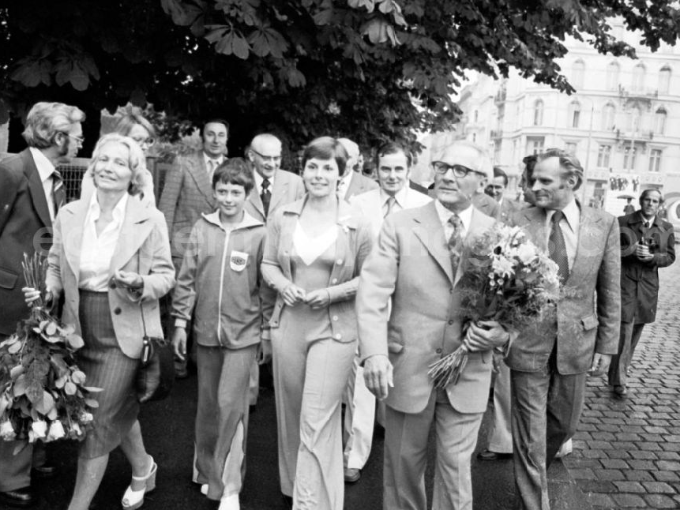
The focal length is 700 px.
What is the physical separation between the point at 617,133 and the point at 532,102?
30.9 ft

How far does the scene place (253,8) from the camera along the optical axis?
6.19 metres

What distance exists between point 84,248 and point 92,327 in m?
0.44

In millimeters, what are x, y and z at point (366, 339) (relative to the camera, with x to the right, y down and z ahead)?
(135, 425, 3535)

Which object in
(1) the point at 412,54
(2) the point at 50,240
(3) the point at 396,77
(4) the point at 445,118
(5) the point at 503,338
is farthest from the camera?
(4) the point at 445,118

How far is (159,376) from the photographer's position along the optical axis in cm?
408

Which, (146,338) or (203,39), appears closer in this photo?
(146,338)

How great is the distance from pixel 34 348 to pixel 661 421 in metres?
5.66

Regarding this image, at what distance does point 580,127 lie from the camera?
245ft

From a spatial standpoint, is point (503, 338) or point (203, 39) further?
point (203, 39)

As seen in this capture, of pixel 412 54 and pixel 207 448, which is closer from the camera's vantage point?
pixel 207 448

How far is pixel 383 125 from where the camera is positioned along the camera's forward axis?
13619 millimetres

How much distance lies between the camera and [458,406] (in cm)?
360

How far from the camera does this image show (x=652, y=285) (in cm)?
752

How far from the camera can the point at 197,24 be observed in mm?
6202

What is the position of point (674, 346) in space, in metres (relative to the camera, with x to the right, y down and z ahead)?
(4.82, 1.33, 10.17)

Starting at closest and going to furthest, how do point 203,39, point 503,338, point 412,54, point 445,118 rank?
point 503,338 → point 203,39 → point 412,54 → point 445,118

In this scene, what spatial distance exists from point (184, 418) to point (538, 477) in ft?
10.1

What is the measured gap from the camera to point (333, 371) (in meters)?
4.00

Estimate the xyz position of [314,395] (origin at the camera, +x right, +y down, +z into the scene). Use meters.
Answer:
(-0.14, 0.80, 3.96)

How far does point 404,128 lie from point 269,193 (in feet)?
28.5

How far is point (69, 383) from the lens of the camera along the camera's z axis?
3625 mm

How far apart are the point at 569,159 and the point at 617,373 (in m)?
3.98
